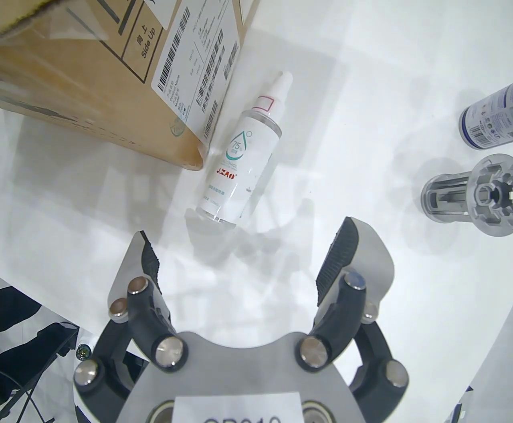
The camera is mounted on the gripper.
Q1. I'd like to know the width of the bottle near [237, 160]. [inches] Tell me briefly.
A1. About 1.4 inches.

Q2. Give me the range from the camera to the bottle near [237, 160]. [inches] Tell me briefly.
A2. It's 6.3 inches away.

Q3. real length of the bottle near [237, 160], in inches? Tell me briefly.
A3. It's about 5.9 inches long.

